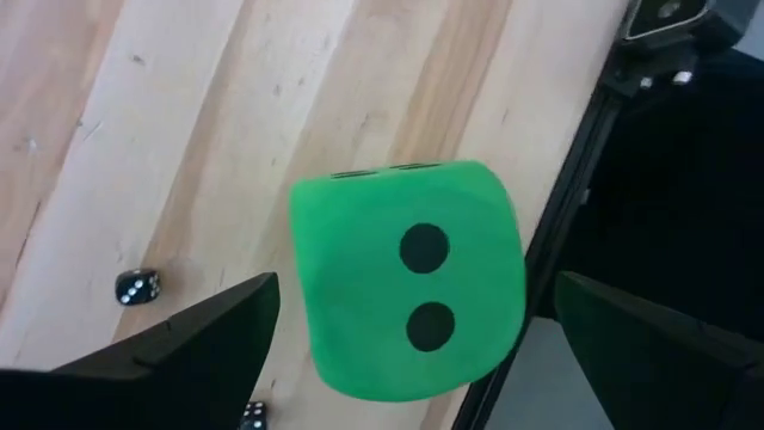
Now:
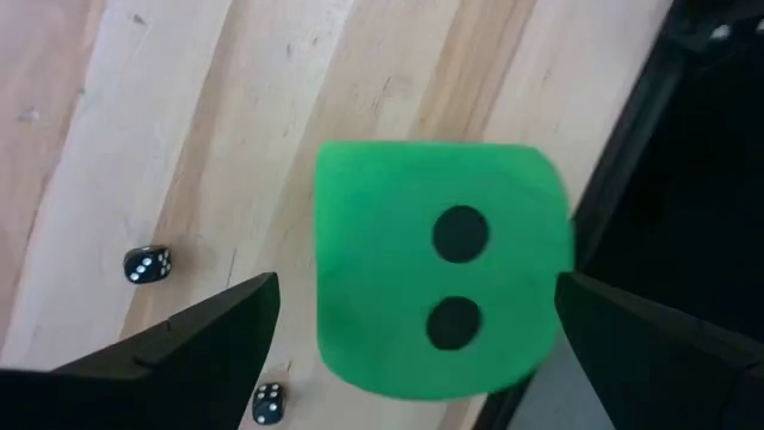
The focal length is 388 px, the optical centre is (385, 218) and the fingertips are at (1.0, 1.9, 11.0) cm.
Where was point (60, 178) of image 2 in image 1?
[53, 205]
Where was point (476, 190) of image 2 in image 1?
[436, 209]
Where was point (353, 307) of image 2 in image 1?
[343, 317]
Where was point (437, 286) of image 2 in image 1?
[410, 294]
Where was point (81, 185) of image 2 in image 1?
[75, 211]
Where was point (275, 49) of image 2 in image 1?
[264, 89]
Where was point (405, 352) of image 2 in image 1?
[389, 355]
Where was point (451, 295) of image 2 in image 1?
[427, 301]
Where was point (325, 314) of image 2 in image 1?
[315, 324]
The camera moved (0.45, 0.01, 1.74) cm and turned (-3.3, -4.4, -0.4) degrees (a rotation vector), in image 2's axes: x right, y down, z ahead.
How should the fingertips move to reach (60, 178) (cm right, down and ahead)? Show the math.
In image 1: (53, 205)
Lens distortion: small
With the camera's turn undone = (53, 205) rotated by (3.3, 4.4, 0.4) degrees = (101, 182)
Disparity in x = 101 - 60 = 41 px
Pixels from centre = 101 - 385 = -284 px
Depth = (focal length * move right - pixels from centre * move ahead) / disparity = (388 * 0.45 - (-284) * 1.74) / 41 = (174.6 - (-494.16)) / 41 = 668.76 / 41 = 16.3 cm
Right of the camera ≈ -13.9 cm
Down from the camera ≈ -1.7 cm
From the fingertips = (right, down, depth) - fingertips = (-13.9, -1.7, 16.3) - (1.0, 1.9, 11.0) = (-14.9, -3.6, 5.3) cm
Would closing now pinch that exact spot? no
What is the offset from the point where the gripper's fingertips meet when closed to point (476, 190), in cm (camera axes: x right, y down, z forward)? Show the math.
In image 1: (436, 209)
Lens distortion: small
With the camera's turn undone = (436, 209) rotated by (3.3, 4.4, 0.4) degrees = (467, 187)
Disparity in x = 467 - 476 = -9 px, too small to triangulate
Depth by eye ≈ 10.9 cm
Right of the camera = (x - centre x) * depth / focal length = (476 - 385) * 10.9 / 388 = 2.6 cm
Down from the camera = (y - centre y) * depth / focal length = (190 - 218) * 10.9 / 388 = -0.8 cm
From the fingertips = (right, down, depth) - fingertips = (2.6, -0.8, 10.9) - (1.0, 1.9, 11.0) = (1.6, -2.7, -0.1) cm
Would closing now pinch that exact spot? no
